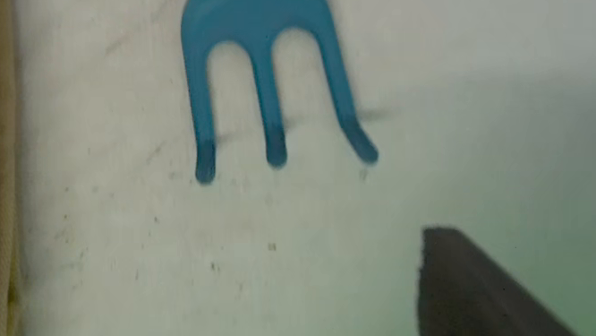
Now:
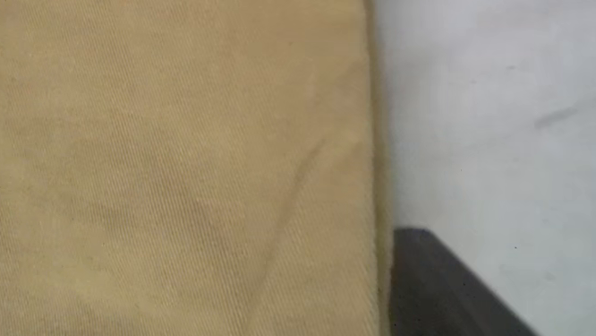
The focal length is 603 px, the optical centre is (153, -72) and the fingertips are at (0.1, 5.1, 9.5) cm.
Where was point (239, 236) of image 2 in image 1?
out of view
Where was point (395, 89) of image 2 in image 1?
[27, 50]
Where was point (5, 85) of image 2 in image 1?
out of view
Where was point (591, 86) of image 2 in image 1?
[133, 20]
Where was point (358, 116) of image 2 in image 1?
out of view
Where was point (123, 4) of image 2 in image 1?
out of view
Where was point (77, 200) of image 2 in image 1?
out of view
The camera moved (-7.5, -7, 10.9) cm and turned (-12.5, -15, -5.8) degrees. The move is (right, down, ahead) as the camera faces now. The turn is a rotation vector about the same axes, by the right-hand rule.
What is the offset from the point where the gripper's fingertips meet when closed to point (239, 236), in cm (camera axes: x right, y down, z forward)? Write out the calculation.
Same point in image 1: out of view, so can't triangulate
Estimated depth ≈ 20.8 cm
Right of the camera ≈ 3.0 cm
Down from the camera ≈ 9.9 cm
Offset = (right, down, depth) - fingertips = (3.0, 9.9, 20.8) - (0.1, 5.1, 9.5) = (2.9, 4.8, 11.3) cm
If I closed now, would that point be between the fingertips? no
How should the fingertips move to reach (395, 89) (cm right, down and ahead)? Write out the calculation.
Same point in image 1: (27, 50)
Lens distortion: small
Without the rotation = (27, 50) rotated by (12.5, 15, 5.8) degrees = (183, -90)
Parallax in x = 183 - 395 = -212 px
Pixels from centre = 183 - 153 = 30 px
Depth = (focal length · move right - pixels from centre · move ahead) / parallax = (603 · (-7.5) - 30 · 10.9) / (-212) = (-4522.5 - 327) / (-212) = -4849.5 / (-212) = 22.9 cm
Right of the camera ≈ 9.2 cm
Down from the camera ≈ 5.7 cm
Offset = (right, down, depth) - fingertips = (9.2, 5.7, 22.9) - (0.1, 5.1, 9.5) = (9.1, 0.6, 13.4) cm
If I closed now, would that point be between the fingertips? no
